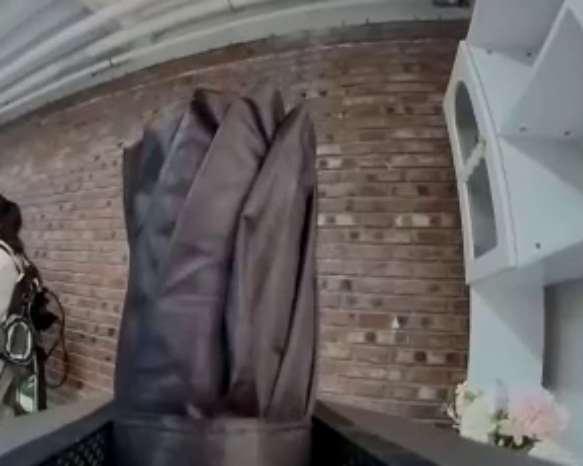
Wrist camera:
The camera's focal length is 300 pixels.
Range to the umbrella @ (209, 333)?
65 millimeters
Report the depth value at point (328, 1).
1253 millimeters
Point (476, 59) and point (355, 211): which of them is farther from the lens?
point (355, 211)
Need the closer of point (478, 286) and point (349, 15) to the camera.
point (478, 286)
